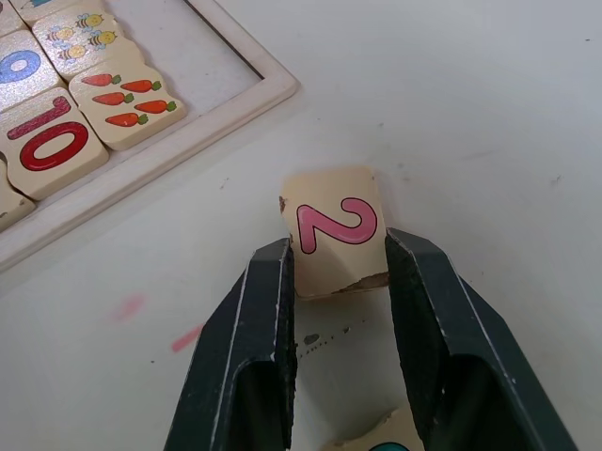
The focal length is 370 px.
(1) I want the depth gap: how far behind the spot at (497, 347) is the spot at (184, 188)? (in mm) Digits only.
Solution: 57
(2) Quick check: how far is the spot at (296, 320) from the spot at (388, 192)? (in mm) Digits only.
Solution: 48
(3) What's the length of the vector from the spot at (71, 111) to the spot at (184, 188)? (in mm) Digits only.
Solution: 49
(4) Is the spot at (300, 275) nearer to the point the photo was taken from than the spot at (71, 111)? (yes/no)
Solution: Yes.
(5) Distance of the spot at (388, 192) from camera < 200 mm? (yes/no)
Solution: Yes.
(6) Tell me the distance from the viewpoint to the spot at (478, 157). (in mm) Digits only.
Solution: 119
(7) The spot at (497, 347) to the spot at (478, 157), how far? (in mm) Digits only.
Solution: 77
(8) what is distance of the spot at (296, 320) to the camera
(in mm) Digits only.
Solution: 100
